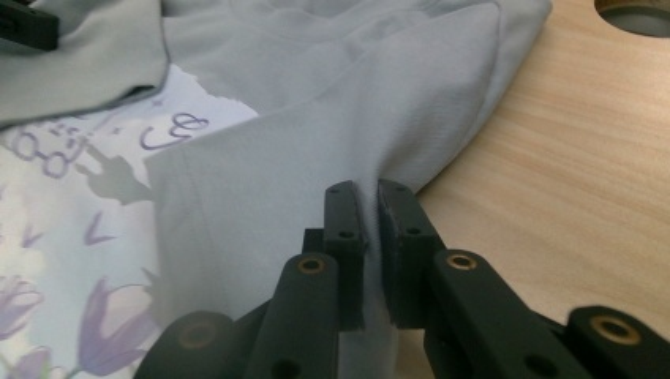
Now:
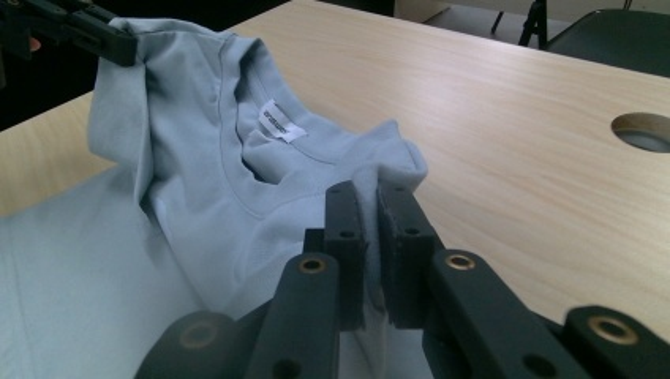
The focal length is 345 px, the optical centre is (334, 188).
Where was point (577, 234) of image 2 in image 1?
[544, 211]
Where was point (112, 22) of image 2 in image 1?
moved
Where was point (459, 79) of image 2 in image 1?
out of view
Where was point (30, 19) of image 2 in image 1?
moved
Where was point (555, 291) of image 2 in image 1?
hidden
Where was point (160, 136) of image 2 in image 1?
out of view
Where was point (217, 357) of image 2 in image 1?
on the gripper
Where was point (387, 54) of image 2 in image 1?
out of view
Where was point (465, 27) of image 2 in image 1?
out of view
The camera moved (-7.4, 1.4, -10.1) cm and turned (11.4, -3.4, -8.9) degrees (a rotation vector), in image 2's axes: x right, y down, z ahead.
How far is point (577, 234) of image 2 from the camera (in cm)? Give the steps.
In image 1: (544, 211)
Lens distortion: small
Without the rotation = (544, 211) rotated by (-11.4, 3.4, 8.9) degrees = (571, 321)
Disparity in y = 321 - 234 = 87 px
Pixels from centre = 321 - 188 = 133 px
Depth = (focal length * move down - pixels from centre * move ahead) / disparity = (345 * 1.4 - 133 * (-10.1)) / 87 = (483 - (-1343.3)) / 87 = 1826.3 / 87 = 21.0 cm
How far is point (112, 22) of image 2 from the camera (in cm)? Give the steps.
In image 1: it moved, so can't triangulate
Depth by eye: about 25.0 cm
